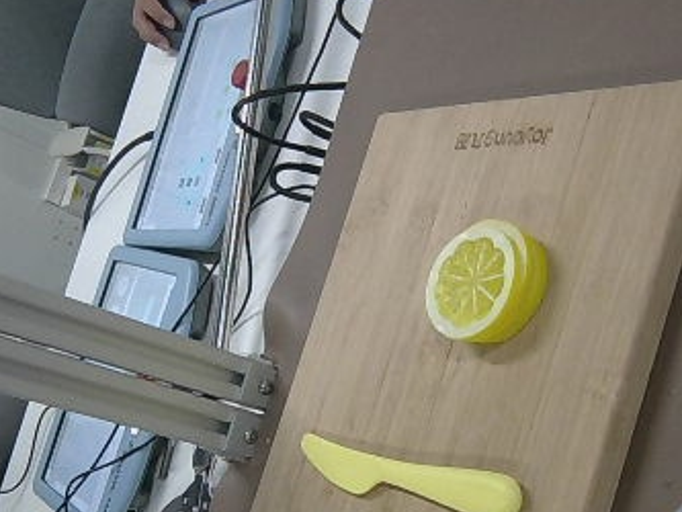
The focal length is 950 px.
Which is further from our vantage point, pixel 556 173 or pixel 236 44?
pixel 236 44

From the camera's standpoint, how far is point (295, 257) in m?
0.651

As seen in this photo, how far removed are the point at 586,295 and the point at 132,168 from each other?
855 millimetres

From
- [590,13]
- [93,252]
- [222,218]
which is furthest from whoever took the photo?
[93,252]

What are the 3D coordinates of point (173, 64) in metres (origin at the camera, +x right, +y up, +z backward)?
(-0.212, 0.240, -1.232)

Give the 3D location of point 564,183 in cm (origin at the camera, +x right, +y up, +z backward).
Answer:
(10.8, 3.5, -46.4)

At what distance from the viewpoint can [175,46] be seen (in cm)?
121.5

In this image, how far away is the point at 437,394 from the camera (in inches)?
18.90

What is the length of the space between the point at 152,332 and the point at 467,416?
210 mm

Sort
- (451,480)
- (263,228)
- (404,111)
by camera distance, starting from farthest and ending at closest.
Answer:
(263,228)
(404,111)
(451,480)

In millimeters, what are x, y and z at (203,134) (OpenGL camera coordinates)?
(-145, 128, -1024)

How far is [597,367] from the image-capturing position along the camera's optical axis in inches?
16.14

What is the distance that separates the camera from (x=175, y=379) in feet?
1.896

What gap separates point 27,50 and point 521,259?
5.677 ft

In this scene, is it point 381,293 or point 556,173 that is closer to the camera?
point 556,173

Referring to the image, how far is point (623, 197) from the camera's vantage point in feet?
1.418

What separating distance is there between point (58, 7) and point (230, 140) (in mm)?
1190

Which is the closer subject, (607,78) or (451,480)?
(451,480)

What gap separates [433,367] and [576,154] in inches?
5.03

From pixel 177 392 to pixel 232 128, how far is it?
448 mm

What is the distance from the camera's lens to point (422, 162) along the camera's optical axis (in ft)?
1.831

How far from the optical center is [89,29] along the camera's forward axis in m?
1.982

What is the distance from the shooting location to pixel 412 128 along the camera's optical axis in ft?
1.895
